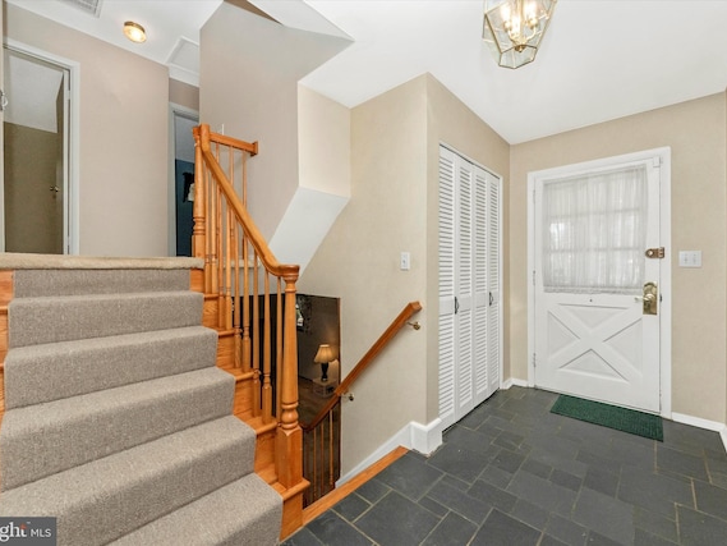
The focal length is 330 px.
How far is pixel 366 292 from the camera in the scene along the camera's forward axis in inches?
105

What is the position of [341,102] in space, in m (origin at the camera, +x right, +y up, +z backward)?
(-0.17, 1.37, -2.70)

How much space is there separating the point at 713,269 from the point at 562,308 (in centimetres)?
107

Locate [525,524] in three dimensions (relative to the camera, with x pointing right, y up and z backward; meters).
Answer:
(0.78, -1.20, -1.56)

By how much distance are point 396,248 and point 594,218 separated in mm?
1911

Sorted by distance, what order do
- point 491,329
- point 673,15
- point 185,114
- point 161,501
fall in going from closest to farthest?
point 161,501 → point 673,15 → point 491,329 → point 185,114

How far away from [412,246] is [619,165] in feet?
6.69

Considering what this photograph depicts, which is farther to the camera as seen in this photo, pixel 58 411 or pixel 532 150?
pixel 532 150

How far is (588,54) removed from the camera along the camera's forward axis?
1997mm

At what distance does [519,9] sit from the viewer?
3.62ft

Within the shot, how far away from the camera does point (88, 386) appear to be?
5.10 feet

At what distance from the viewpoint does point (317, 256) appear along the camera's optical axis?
311 cm

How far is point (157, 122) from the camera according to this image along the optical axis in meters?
3.77

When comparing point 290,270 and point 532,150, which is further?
point 532,150

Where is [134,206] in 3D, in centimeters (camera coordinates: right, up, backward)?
(-240, 70, -362)

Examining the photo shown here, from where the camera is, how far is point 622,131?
275 cm

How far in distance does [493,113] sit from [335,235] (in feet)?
5.56

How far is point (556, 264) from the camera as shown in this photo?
3.11m

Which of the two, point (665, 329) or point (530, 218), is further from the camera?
point (530, 218)

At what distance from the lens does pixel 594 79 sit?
2258mm

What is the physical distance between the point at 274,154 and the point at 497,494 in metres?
2.73

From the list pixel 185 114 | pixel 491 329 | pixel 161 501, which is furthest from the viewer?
pixel 185 114

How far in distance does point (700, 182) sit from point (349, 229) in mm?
2707
